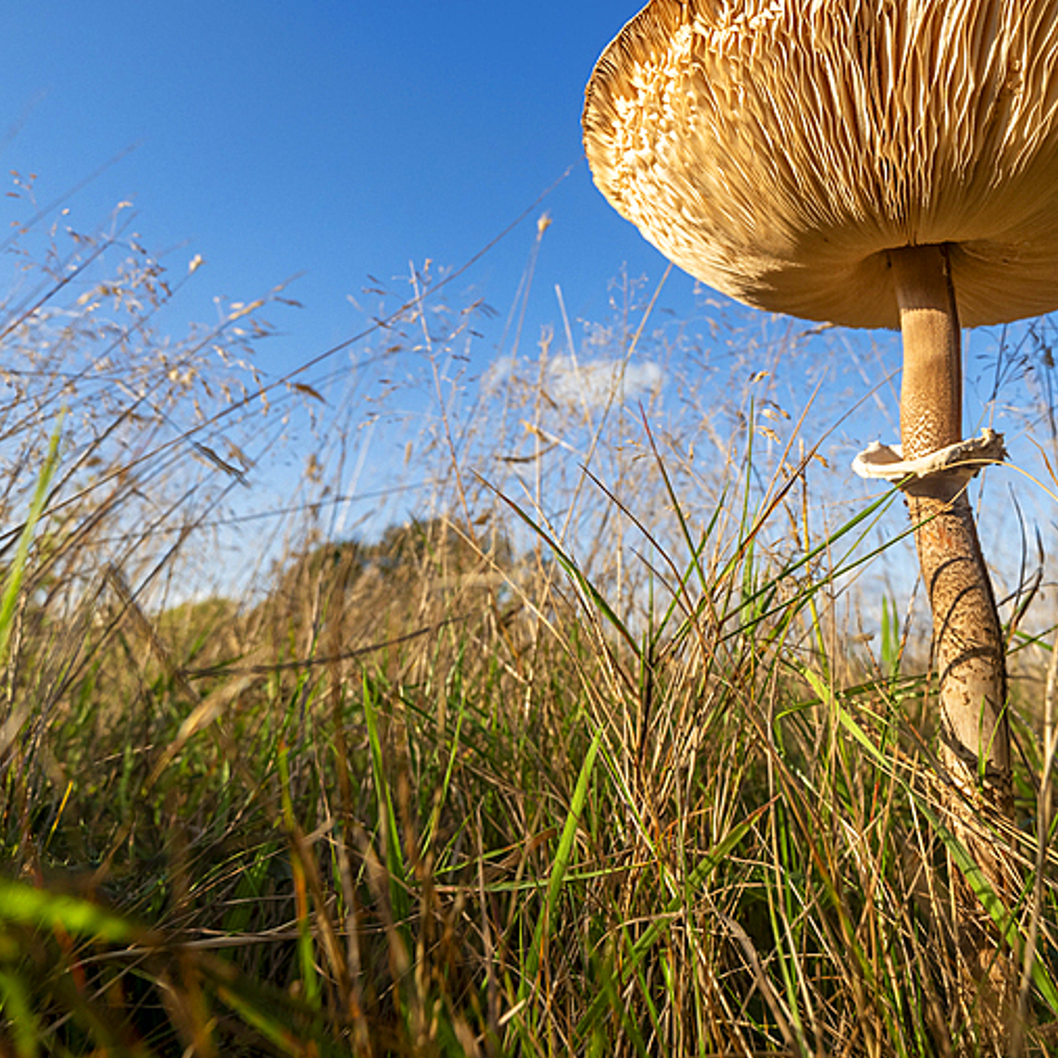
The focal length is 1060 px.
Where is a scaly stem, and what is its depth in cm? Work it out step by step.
Pixel: (952, 537)
Endpoints: (915, 249), (986, 804)
Size in pixels = sqrt((986 - 915)**2 + (804 - 249)**2) = 560 px
True size ~ 13.4 cm
Depth = focal length * true size / size in pixels = 1060 * 13.4 / 560 = 25.4 cm
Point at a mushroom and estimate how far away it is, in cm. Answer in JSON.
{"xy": [994, 119], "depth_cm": 23.7}
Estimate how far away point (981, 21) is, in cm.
22.2
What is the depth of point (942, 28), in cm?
22.4
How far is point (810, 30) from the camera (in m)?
0.228
